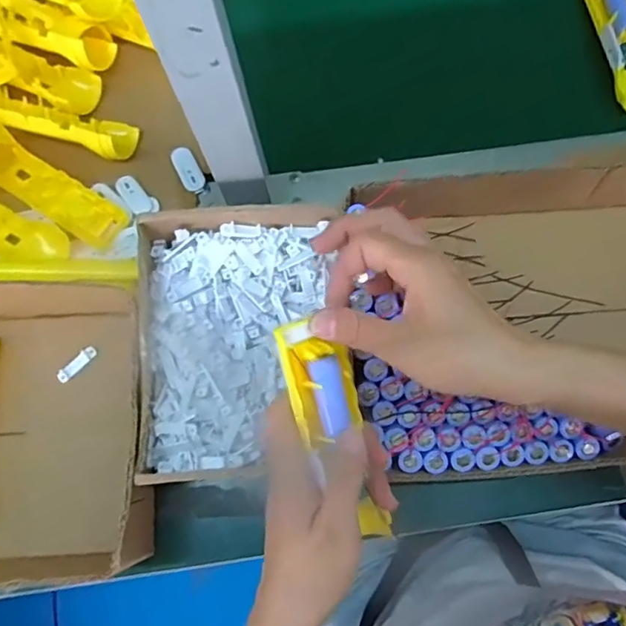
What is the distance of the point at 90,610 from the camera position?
0.973 m

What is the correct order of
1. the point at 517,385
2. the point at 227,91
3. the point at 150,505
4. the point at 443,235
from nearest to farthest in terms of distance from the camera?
the point at 517,385
the point at 227,91
the point at 150,505
the point at 443,235

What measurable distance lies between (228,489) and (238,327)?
140mm

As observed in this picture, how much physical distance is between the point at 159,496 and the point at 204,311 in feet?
0.515

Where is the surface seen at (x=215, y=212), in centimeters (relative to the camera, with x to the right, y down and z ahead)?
(-7.7, -8.0, 46.1)

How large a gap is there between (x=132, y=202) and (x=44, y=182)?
7.7 cm

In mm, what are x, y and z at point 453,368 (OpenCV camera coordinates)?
(80, 32, 298)

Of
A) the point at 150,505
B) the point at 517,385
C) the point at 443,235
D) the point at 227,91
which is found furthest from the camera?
the point at 443,235

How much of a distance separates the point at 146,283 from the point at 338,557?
26.4cm

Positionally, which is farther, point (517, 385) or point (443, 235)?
point (443, 235)

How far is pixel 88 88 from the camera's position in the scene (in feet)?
1.865

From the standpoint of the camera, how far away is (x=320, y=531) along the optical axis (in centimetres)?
29.8

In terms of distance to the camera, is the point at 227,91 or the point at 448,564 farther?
the point at 448,564

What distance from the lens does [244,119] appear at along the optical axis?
1.286ft

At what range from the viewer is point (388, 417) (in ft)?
1.308

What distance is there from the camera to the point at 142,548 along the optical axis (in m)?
0.411

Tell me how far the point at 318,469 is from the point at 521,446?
0.558ft

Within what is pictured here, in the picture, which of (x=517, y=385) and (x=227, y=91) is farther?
(x=227, y=91)

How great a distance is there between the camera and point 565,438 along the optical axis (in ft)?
1.278

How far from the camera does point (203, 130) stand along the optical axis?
1.316 feet

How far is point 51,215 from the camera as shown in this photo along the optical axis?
50.9cm

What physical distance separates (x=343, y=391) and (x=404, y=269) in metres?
0.081

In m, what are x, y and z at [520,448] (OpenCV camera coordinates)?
(0.157, 0.103, 0.390)
